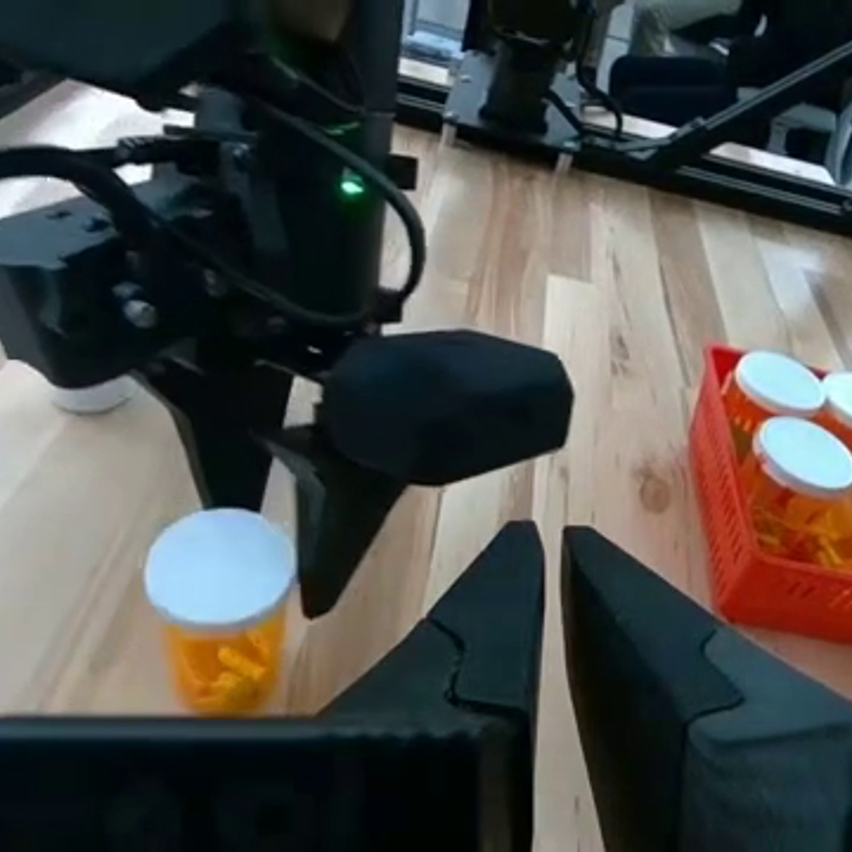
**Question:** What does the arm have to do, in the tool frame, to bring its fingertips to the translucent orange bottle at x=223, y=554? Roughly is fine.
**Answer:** left by 9 cm, down by 6 cm, forward by 11 cm

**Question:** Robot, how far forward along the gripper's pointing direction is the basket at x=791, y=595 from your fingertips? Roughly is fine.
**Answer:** ~19 cm

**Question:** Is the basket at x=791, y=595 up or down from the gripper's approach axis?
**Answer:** down

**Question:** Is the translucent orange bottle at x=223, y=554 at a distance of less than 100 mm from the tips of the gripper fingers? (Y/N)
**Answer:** N

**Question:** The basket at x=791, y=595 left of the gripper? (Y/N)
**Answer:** N

